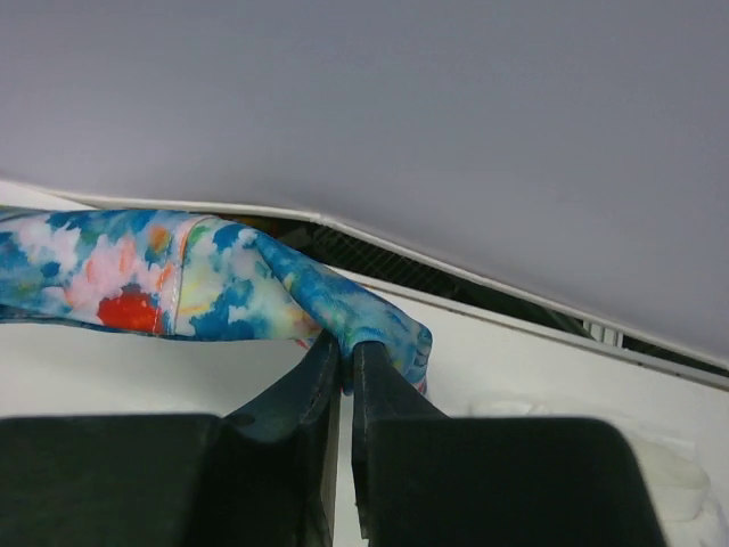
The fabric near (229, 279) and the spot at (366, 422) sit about 0.089 metres from each other.
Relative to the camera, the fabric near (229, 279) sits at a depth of 0.145 metres.
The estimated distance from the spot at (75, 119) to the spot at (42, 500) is 0.583 metres.
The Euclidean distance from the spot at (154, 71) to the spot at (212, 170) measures 0.146 metres.
